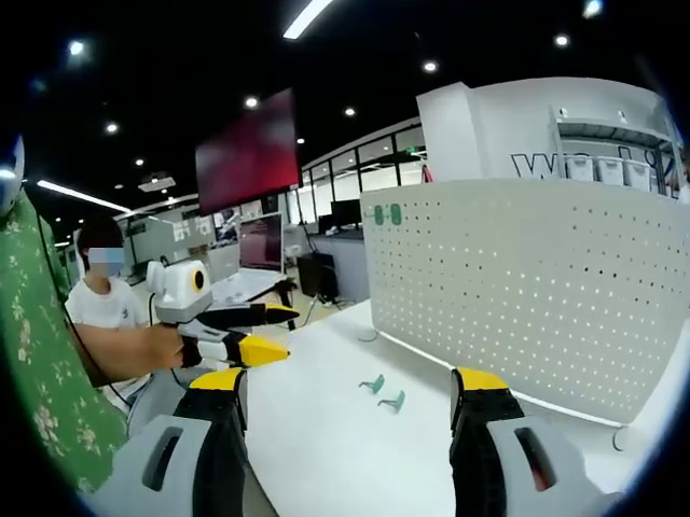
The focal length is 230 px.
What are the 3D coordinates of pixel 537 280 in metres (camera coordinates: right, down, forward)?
(0.271, 0.020, 0.245)

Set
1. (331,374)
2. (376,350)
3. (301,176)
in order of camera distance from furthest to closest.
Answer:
(301,176), (376,350), (331,374)

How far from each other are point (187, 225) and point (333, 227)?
4638 millimetres

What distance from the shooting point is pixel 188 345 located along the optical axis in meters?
0.210

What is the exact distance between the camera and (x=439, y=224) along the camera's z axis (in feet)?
1.216

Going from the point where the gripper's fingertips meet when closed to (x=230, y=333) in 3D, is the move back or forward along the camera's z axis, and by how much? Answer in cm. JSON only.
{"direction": "forward", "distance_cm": 8.8}

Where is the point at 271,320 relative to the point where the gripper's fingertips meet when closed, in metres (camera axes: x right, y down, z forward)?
(-0.117, 0.018, 0.163)

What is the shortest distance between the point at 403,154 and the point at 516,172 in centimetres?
219.3

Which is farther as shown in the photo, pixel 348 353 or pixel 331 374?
pixel 348 353

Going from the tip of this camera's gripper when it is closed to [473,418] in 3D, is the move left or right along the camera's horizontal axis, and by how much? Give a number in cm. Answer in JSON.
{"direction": "right", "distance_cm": 2.9}

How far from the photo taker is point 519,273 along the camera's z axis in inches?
10.58

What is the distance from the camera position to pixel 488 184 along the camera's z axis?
0.903 feet

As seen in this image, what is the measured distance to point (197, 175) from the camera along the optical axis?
82.3cm

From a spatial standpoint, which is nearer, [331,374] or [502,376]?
[502,376]

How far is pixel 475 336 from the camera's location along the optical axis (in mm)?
354

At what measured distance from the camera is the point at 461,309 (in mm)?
372

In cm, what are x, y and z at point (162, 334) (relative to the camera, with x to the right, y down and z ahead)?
(-23.4, 8.5, 20.4)

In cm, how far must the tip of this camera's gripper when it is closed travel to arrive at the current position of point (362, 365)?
38.8

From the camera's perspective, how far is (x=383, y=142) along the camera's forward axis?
3898mm

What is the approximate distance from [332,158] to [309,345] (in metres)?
5.282

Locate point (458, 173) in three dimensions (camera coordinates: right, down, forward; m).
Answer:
(1.261, -1.071, 2.255)

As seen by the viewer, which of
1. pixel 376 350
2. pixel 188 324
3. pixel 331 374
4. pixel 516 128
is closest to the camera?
pixel 188 324

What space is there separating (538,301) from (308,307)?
8.655ft

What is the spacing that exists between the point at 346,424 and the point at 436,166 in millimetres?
2830

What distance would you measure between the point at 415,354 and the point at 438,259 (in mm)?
237

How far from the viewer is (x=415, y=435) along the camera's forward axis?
276 millimetres

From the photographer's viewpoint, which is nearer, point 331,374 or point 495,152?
point 331,374
